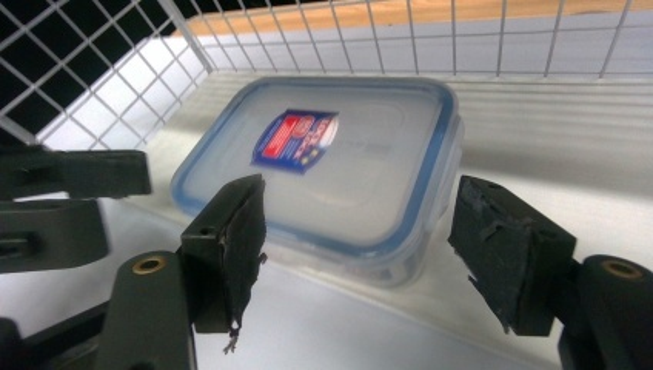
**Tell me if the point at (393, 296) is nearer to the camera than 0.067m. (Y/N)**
N

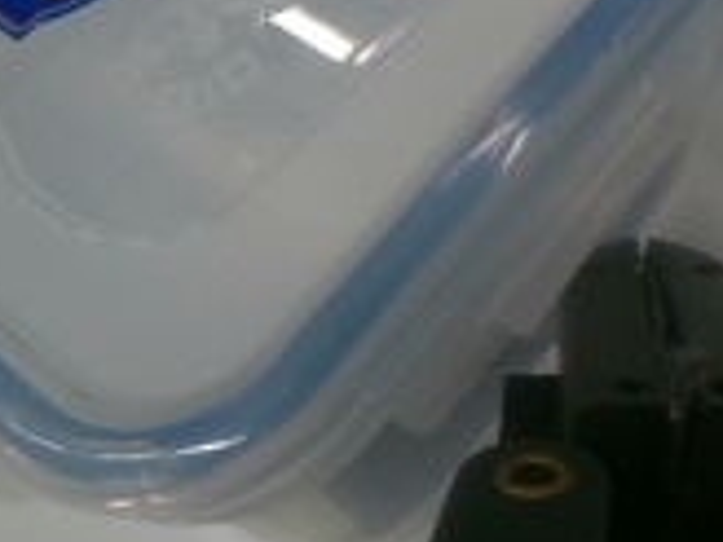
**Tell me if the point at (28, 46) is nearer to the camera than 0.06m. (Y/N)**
N

